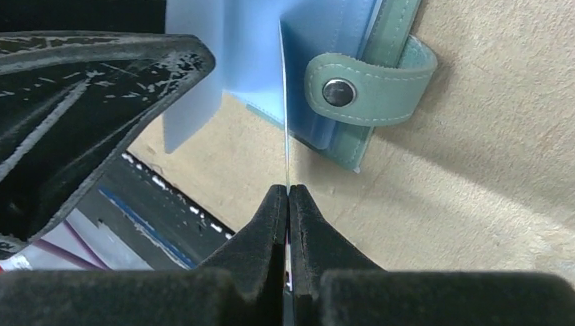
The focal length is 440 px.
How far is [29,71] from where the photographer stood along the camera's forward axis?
105mm

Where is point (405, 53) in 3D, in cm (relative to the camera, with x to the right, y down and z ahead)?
(3.8, -3.5, 13.9)

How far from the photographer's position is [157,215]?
0.331 m

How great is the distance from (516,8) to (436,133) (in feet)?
0.156

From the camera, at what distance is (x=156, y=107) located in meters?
0.129

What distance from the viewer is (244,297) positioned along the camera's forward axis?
4.2 cm

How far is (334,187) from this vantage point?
0.635 ft

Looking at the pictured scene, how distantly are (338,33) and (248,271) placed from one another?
9.4 cm

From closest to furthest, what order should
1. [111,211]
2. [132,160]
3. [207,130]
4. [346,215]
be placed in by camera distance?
[346,215] < [207,130] < [132,160] < [111,211]

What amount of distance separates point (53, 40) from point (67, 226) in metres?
0.428

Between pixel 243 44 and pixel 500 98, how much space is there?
98mm

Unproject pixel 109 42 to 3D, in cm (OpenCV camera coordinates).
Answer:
(-4.6, -3.1, 11.2)

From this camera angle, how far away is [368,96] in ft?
0.408

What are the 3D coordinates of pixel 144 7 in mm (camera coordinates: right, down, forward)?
(-46, -50, 139)

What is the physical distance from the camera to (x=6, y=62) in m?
0.100

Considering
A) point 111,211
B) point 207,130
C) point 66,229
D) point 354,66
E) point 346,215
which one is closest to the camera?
point 354,66

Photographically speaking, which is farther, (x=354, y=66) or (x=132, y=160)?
(x=132, y=160)

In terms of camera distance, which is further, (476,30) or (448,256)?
(448,256)

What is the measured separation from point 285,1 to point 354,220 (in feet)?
0.325

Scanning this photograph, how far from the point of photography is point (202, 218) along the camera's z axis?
0.933 ft

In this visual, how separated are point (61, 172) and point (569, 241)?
15.9cm

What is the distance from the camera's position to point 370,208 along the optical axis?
186mm

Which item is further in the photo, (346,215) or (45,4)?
(346,215)
